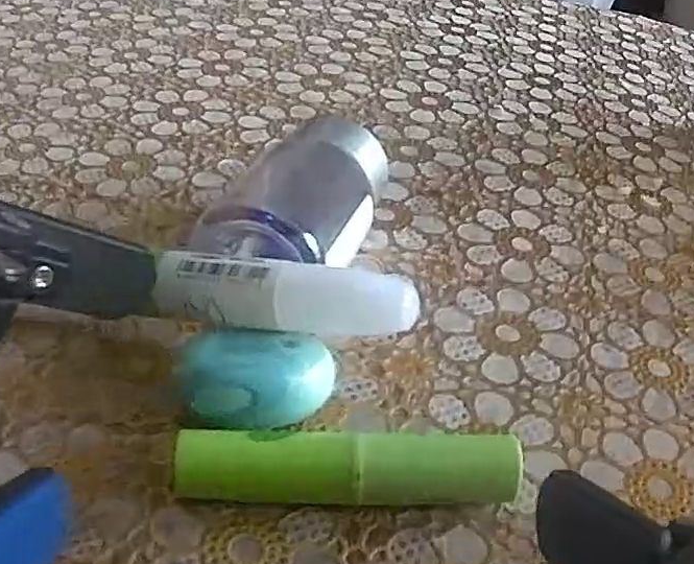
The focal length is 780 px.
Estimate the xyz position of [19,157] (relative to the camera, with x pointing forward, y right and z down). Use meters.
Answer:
(0.288, -0.129, -0.050)

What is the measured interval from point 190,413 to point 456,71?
0.759ft

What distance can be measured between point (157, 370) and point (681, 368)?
156mm

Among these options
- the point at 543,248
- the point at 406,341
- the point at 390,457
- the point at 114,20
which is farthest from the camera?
the point at 114,20

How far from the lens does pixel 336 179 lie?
0.230 meters

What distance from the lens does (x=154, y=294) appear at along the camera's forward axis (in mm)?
195

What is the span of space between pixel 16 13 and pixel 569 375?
1.179 ft

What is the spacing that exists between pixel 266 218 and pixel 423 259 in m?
0.061

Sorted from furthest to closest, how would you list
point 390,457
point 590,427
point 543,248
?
point 543,248, point 590,427, point 390,457

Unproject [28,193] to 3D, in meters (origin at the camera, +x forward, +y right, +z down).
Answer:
(0.270, -0.117, -0.033)

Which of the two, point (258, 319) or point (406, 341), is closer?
point (258, 319)

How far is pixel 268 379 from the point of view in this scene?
0.602 ft

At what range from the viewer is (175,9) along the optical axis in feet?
1.323

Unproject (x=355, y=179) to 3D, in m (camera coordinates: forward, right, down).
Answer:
(0.231, 0.003, -0.031)

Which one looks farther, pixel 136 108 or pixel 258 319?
pixel 136 108

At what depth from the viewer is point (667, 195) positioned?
29.7cm

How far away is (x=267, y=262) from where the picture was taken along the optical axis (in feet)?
0.634

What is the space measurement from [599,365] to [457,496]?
7.2cm

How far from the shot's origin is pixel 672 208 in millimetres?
290

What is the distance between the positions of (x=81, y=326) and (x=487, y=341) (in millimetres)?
120

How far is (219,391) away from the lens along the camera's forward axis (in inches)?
7.21

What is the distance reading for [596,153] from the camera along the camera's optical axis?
1.040 feet

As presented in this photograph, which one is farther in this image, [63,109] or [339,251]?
[63,109]
